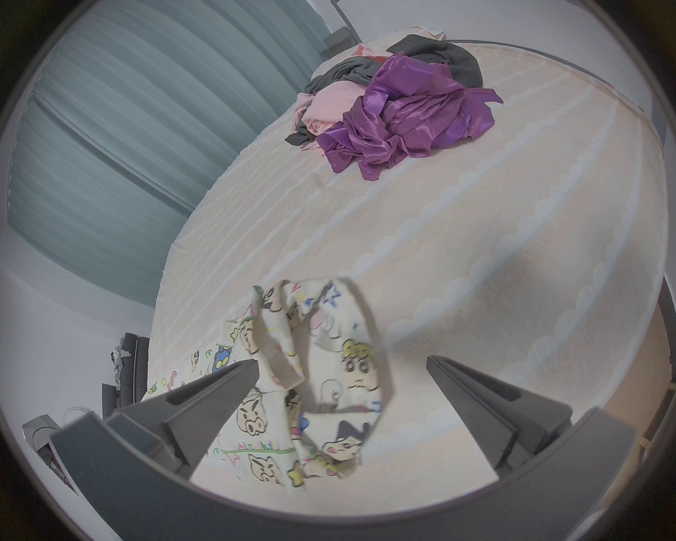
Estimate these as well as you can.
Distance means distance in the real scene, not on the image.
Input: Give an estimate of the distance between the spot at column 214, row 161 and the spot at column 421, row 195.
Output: 153.6 cm
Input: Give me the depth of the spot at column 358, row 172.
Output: 24.8 cm
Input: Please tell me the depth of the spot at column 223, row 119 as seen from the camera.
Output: 89.0 cm
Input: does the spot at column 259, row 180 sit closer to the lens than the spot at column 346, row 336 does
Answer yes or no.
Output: No
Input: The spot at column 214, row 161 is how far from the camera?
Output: 107.1 cm
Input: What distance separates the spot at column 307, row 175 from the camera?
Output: 31.8 cm
